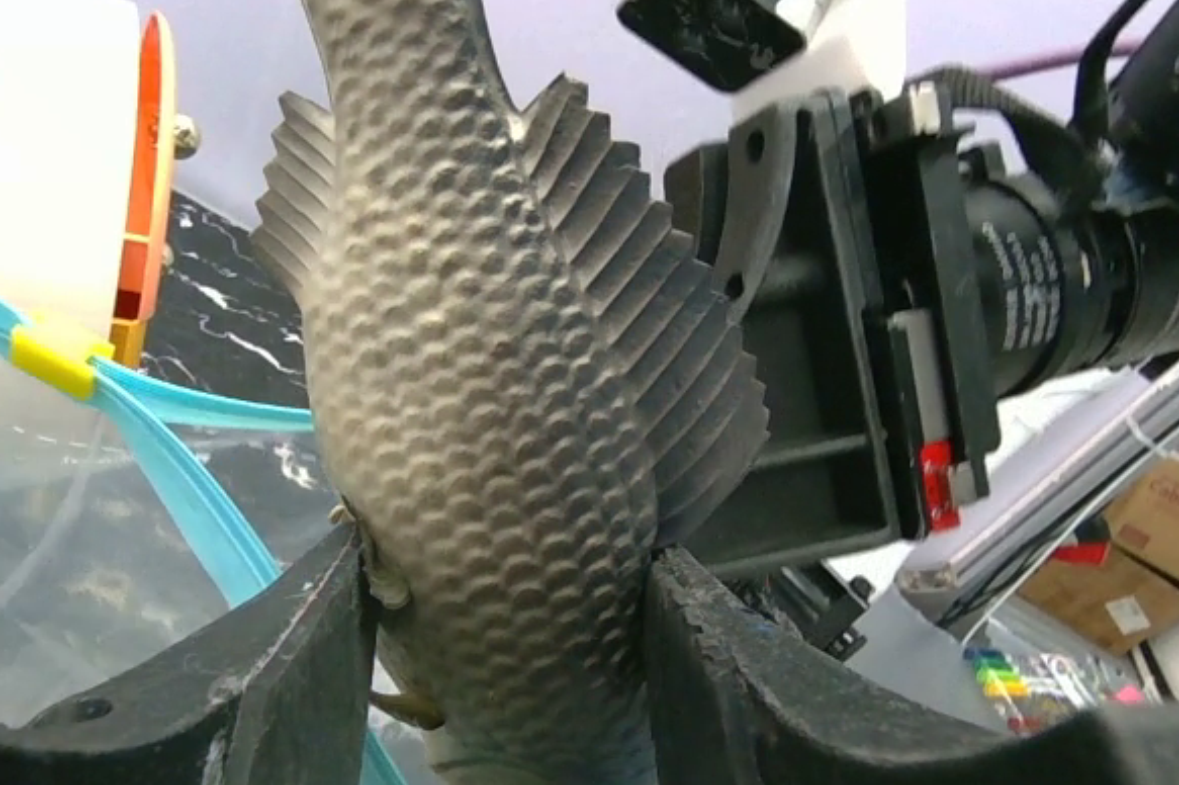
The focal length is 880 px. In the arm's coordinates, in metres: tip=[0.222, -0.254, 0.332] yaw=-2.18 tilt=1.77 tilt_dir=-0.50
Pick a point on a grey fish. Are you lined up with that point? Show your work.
Grey fish: at (540, 411)
Going straight down, the gripper lands at: (510, 559)
Gap right in the image ≈ -0.013 m (measured in the arm's xy plane; from this camera angle, the point appears right of the landing spot)
Gap up in the image ≈ -0.011 m (measured in the arm's xy plane; from this camera angle, the point appears above the landing spot)
Image right, in the arm's axes = (cos(yaw), sin(yaw)) = (cos(-2.18), sin(-2.18)) = (-0.572, -0.820)
Image up, in the arm's axes = (-sin(yaw), cos(yaw)) = (0.820, -0.572)
Move = gap right × image right + gap up × image up = -0.013 × (-0.572, -0.820) + (-0.011) × (0.820, -0.572) = (-0.002, 0.017) m
New position = tip + move = (0.222, -0.254) + (-0.002, 0.017) = (0.220, -0.237) m
Distance to move = √((-0.002)² + 0.017²) = 0.017 m
Lined up (within 0.02 m)? 0.017 < 0.02, so yes
